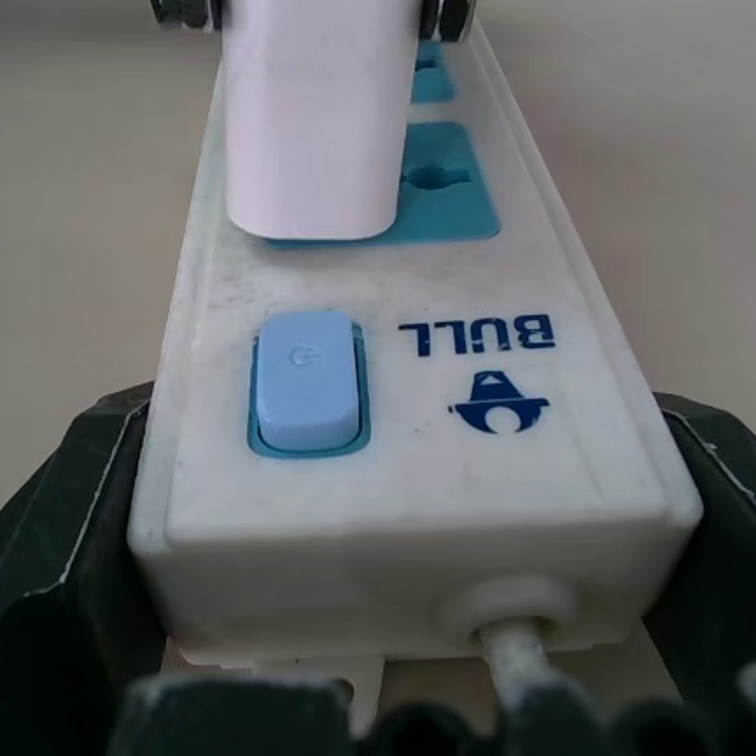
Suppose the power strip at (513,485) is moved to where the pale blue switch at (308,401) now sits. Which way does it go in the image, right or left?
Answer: left
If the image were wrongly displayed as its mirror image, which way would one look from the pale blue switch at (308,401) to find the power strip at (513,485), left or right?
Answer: left
